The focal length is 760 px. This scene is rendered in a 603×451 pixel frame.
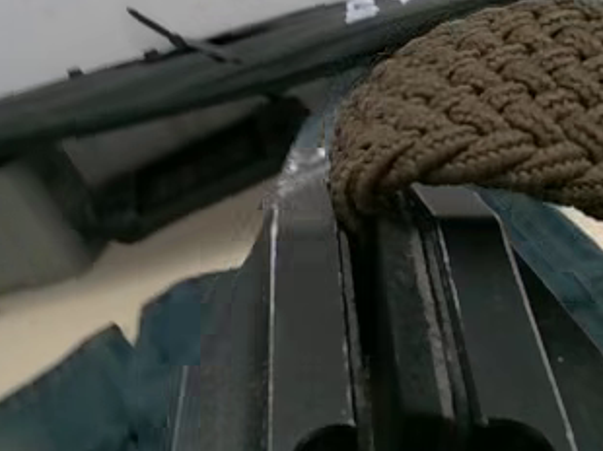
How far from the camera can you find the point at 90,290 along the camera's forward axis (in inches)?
26.63

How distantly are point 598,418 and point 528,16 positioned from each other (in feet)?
0.13

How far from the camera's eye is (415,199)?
0.261 ft

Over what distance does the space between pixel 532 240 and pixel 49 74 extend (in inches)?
20.91

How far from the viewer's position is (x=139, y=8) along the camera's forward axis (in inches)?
28.88

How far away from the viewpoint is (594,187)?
0.222ft

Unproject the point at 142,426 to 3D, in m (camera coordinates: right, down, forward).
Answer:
(-0.094, 0.119, 0.456)

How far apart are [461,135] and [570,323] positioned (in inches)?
0.77

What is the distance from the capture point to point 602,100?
0.07 metres

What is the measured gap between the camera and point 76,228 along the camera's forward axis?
2.320 ft

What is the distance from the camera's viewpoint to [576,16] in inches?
2.91

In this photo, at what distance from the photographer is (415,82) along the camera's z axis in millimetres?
76

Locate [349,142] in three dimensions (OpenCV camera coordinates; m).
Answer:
(0.005, -0.009, 0.078)

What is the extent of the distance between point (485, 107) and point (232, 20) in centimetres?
70.0

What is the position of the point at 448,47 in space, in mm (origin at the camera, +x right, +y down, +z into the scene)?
(15, -18, 77)

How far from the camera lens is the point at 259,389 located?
6.4 centimetres

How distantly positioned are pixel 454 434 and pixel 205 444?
0.02 m
